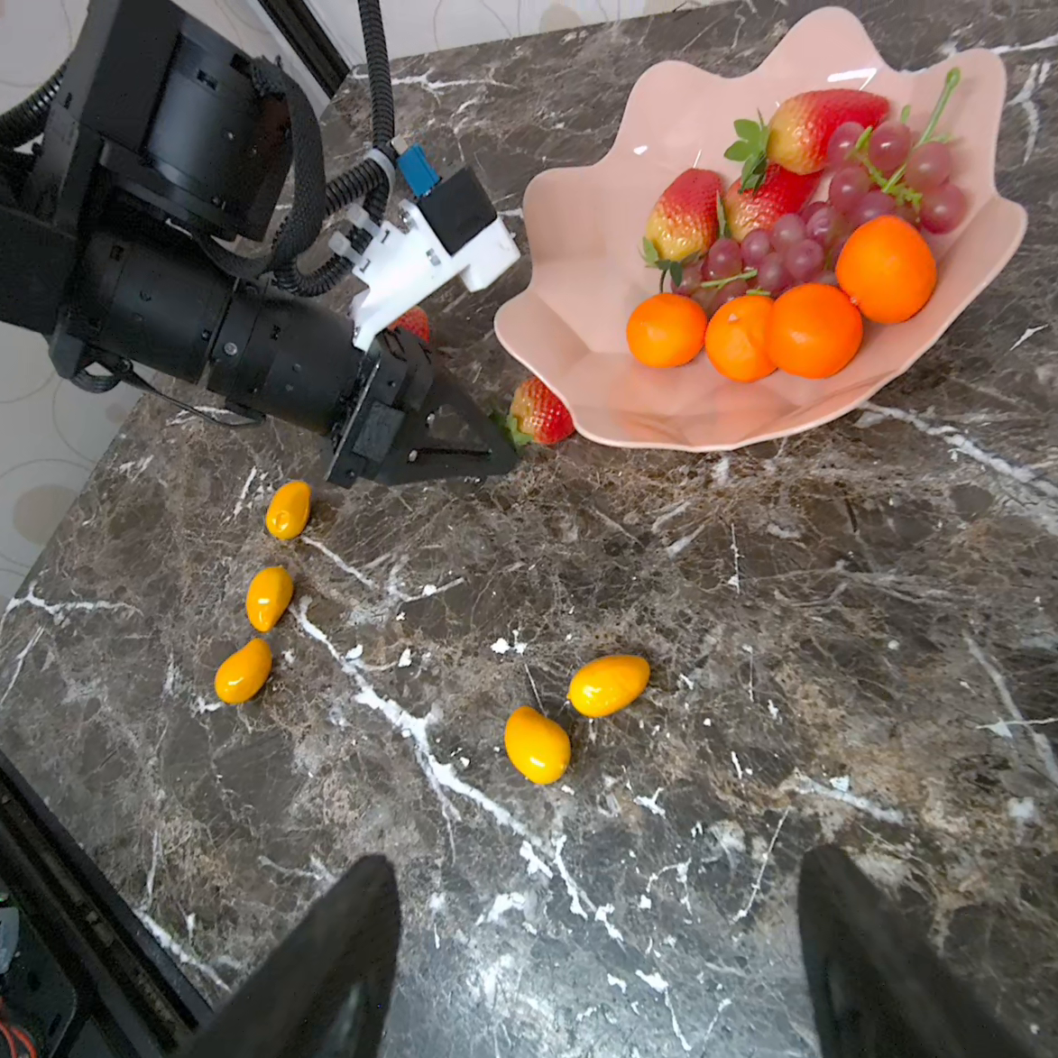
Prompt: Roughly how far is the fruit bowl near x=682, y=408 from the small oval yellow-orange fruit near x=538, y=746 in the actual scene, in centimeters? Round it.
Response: 17

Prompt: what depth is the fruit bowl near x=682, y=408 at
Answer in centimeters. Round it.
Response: 32

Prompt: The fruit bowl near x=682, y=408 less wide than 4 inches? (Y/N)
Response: N

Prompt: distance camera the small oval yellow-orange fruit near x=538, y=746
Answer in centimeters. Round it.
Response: 28

